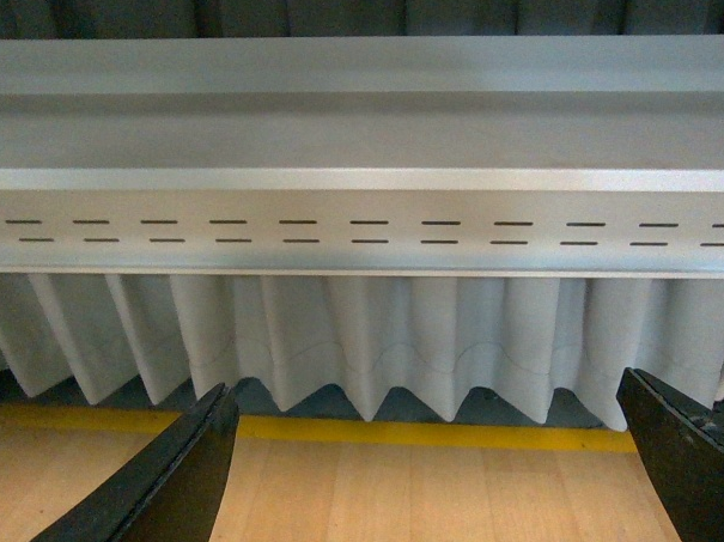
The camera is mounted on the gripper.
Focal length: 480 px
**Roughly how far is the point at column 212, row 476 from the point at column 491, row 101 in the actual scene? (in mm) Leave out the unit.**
556

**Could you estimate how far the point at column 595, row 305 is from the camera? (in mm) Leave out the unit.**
711

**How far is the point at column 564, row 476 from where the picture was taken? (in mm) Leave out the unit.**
704

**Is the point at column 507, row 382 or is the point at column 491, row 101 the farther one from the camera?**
point at column 507, row 382

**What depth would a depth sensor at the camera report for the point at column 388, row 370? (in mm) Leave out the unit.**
795

